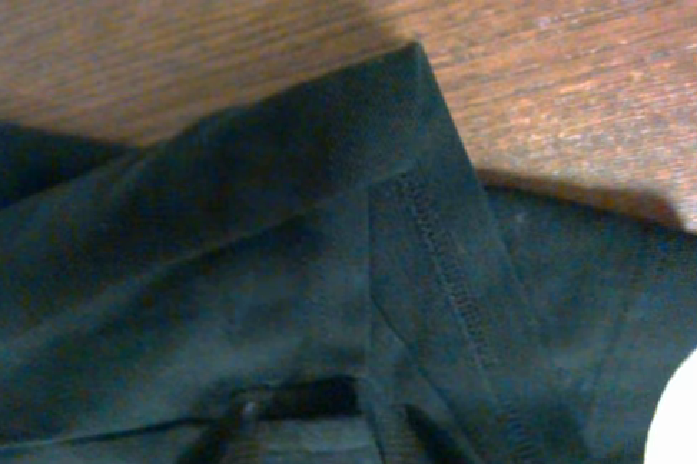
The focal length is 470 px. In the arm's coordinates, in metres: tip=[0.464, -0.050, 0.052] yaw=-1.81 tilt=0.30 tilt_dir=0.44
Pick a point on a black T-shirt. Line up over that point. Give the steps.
Black T-shirt: pixel (115, 284)
Where the gripper would land: (354, 336)
Error right in the image ≈ -0.079 m
Error up in the image ≈ 0.015 m
Image right, in the arm's axes = (cos(yaw), sin(yaw)) = (cos(-1.81), sin(-1.81)) = (-0.237, -0.972)
Image up, in the arm's axes = (-sin(yaw), cos(yaw)) = (0.972, -0.237)
Move = error right × image right + error up × image up = -0.079 × (-0.237, -0.972) + 0.015 × (0.972, -0.237) = (0.033, 0.073) m
Target = tip + move = (0.464, -0.050) + (0.033, 0.073) = (0.497, 0.023) m
Distance to move = √(0.033² + 0.073²) = 0.080 m
Already lined up (within 0.02 m)? 0.080 ≥ 0.02, so no
